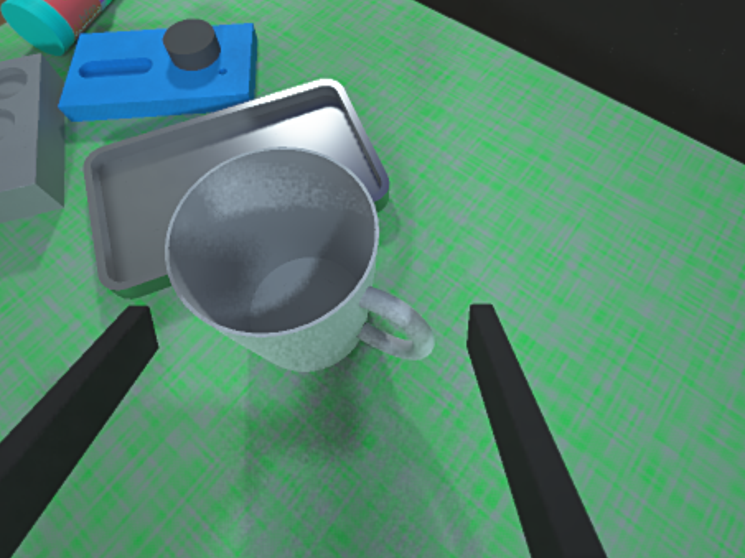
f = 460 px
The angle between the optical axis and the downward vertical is 22 deg.
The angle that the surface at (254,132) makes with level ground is 0 deg.
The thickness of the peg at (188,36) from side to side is 1.5in.
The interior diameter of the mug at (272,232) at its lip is 3.4in.
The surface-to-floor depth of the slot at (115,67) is 0.3in.
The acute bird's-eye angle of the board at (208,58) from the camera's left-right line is 4 deg.
